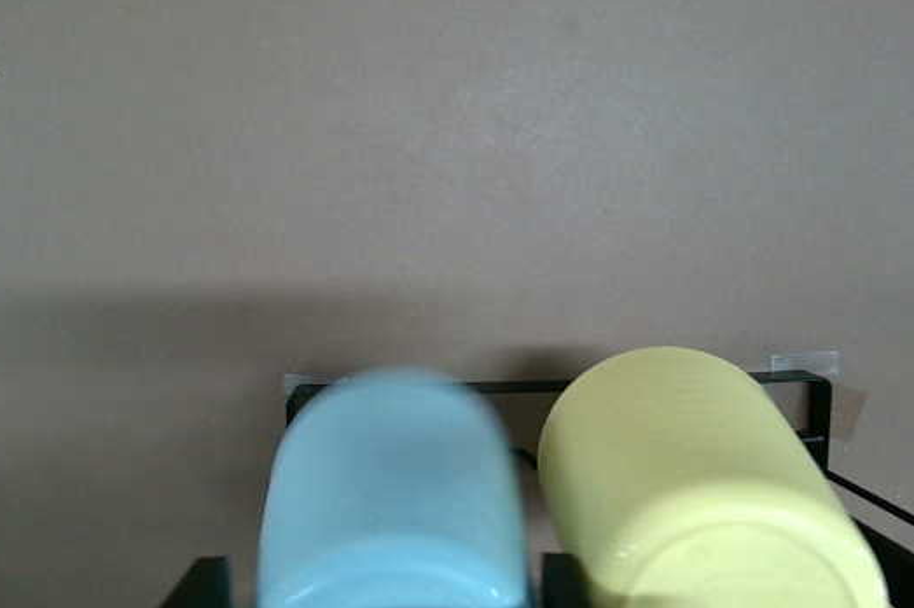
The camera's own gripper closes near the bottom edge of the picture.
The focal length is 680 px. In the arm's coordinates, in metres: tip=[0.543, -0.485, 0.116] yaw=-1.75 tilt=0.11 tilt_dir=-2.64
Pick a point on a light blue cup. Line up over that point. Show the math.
Light blue cup: at (390, 561)
Where the gripper would land: (387, 579)
Gap right in the image: about 0.001 m
Gap up in the image: about 0.024 m
Image right, in the arm's axes = (cos(yaw), sin(yaw)) = (cos(-1.75), sin(-1.75)) = (-0.178, -0.984)
Image up, in the arm's axes = (-sin(yaw), cos(yaw)) = (0.984, -0.178)
Move = gap right * image right + gap up * image up = 0.001 * (-0.178, -0.984) + 0.024 * (0.984, -0.178) = (0.023, -0.005) m
New position = tip + move = (0.543, -0.485) + (0.023, -0.005) = (0.566, -0.490) m
Length of the move = sqrt(0.023^2 + (-0.005)^2) = 0.024 m
Lined up already (within 0.02 m)? 0.024 >= 0.02, so no
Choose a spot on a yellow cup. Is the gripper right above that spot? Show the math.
Yellow cup: at (705, 509)
Where the gripper would land: (387, 579)
Gap right in the image: about 0.064 m
Gap up in the image: about 0.029 m
Image right, in the arm's axes = (cos(yaw), sin(yaw)) = (cos(-1.75), sin(-1.75)) = (-0.178, -0.984)
Image up, in the arm's axes = (-sin(yaw), cos(yaw)) = (0.984, -0.178)
Move = gap right * image right + gap up * image up = 0.064 * (-0.178, -0.984) + 0.029 * (0.984, -0.178) = (0.017, -0.068) m
New position = tip + move = (0.543, -0.485) + (0.017, -0.068) = (0.560, -0.553) m
Length of the move = sqrt(0.017^2 + (-0.068)^2) = 0.070 m
Lined up (within 0.02 m)? 0.070 >= 0.02, so no
